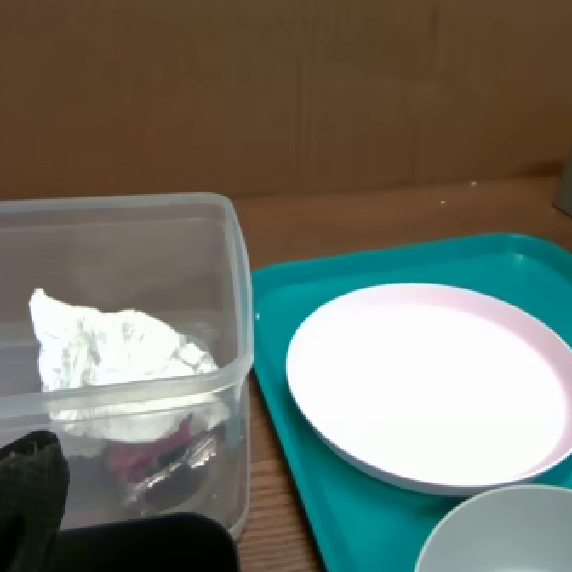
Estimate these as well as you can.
1. left or right of the jaws: the plate near (440,383)
right
2. From the fingertips, how far forward (along the gripper axis) is the plate near (440,383) (meters)? Leave out the unit.
0.22
